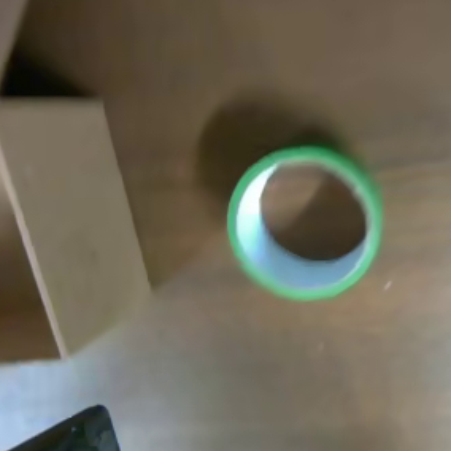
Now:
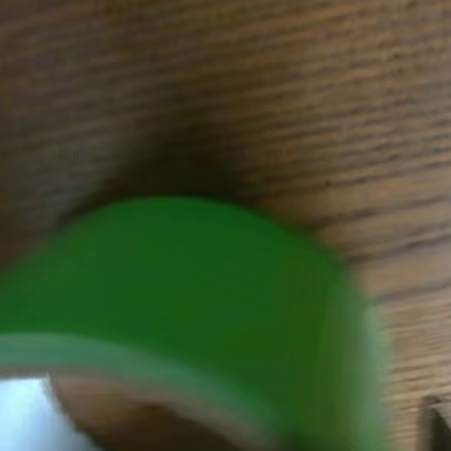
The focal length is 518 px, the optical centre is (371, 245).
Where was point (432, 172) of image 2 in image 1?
[408, 132]
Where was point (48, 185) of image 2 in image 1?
[287, 128]
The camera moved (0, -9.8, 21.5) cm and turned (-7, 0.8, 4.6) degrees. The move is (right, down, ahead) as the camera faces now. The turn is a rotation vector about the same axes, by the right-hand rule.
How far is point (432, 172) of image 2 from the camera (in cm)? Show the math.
Match in image 1: (408, 132)
Lens distortion: small
Without the rotation = (408, 132) rotated by (7, -0.8, -4.6) degrees = (390, 61)
Parallax in y = 61 - 172 = -111 px
Pixels from centre = 61 - 245 = -184 px
Depth = (focal length * move down - pixels from centre * move ahead) / parallax = (518 * (-9.8) - (-184) * 21.5) / (-111) = (-5076.4 - (-3956)) / (-111) = -1120.4 / (-111) = 10.1 cm
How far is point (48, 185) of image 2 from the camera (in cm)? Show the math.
Match in image 1: (287, 128)
Lens distortion: small
Without the rotation = (287, 128) rotated by (7, -0.8, -4.6) degrees = (264, 67)
Parallax in x = 264 - 48 = 216 px
Pixels from centre = 264 - 371 = -107 px
Depth = (focal length * move right - pixels from centre * move ahead) / parallax = (518 * 0 - (-107) * 21.5) / 216 = (0 - (-2300.5)) / 216 = 2300.5 / 216 = 10.7 cm
